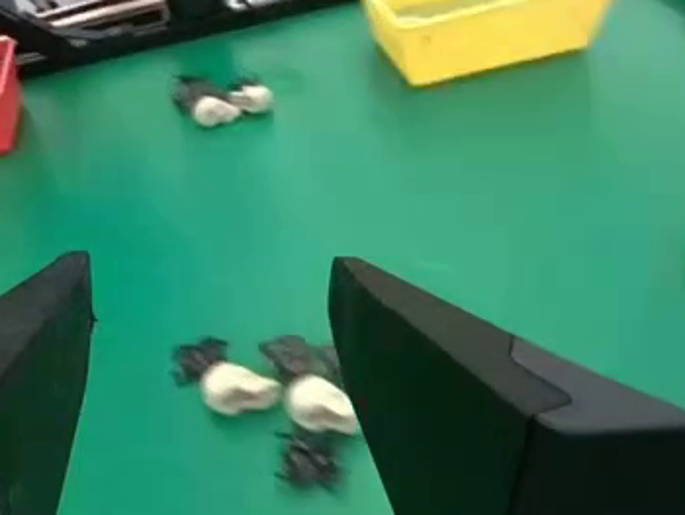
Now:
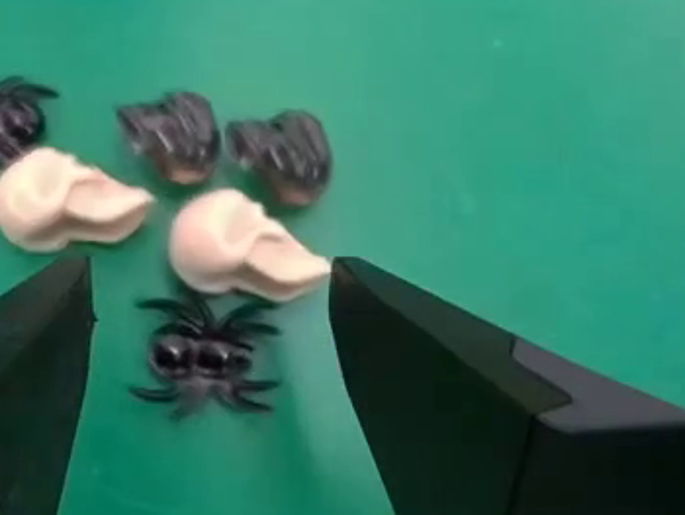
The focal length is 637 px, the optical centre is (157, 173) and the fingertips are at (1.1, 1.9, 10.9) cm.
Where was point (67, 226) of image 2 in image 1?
[240, 397]
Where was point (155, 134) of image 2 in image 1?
[277, 352]
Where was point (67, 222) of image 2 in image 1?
[239, 394]
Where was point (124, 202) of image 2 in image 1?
[264, 382]
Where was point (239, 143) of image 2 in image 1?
[320, 356]
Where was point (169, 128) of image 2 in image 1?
[284, 349]
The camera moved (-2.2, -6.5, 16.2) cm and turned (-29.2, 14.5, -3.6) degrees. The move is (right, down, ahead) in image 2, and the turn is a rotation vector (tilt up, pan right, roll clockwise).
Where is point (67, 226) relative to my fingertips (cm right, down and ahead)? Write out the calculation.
Same point in image 1: (240, 397)
Lens distortion: small
Without the rotation = (240, 397) rotated by (29.2, -14.5, 3.6) degrees = (71, 61)
Parallax in y = 61 - 226 = -165 px
Pixels from centre = 61 - 173 = -112 px
Depth = (focal length × move down - pixels from centre × move ahead) / parallax = (637 × (-6.5) - (-112) × 16.2) / (-165) = (-4140.5 - (-1814.4)) / (-165) = -2326.1 / (-165) = 14.1 cm
Right of the camera = (x - centre x) × depth / focal length = (67 - 157) × 14.1 / 637 = -2.0 cm
Down from the camera = (y - centre y) × depth / focal length = (226 - 173) × 14.1 / 637 = 1.2 cm
From the fingertips = (right, down, depth) - fingertips = (-2.0, 1.2, 14.1) - (1.1, 1.9, 10.9) = (-3.1, -0.7, 3.2) cm
Between the fingers? no
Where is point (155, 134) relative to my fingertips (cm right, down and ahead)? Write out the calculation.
Same point in image 1: (277, 352)
Lens distortion: small
Without the rotation = (277, 352) rotated by (29.2, -14.5, 3.6) degrees = (110, 20)
Parallax in y = 20 - 134 = -114 px
Pixels from centre = 20 - 173 = -153 px
Depth = (focal length × move down - pixels from centre × move ahead) / parallax = (637 × (-6.5) - (-153) × 16.2) / (-114) = (-4140.5 - (-2478.6)) / (-114) = -1661.9 / (-114) = 14.6 cm
Right of the camera = (x - centre x) × depth / focal length = (155 - 157) × 14.6 / 637 = 0.0 cm
Down from the camera = (y - centre y) × depth / focal length = (134 - 173) × 14.6 / 637 = -0.9 cm
From the fingertips = (right, down, depth) - fingertips = (0.0, -0.9, 14.6) - (1.1, 1.9, 10.9) = (-1.1, -2.8, 3.7) cm
Between the fingers? no
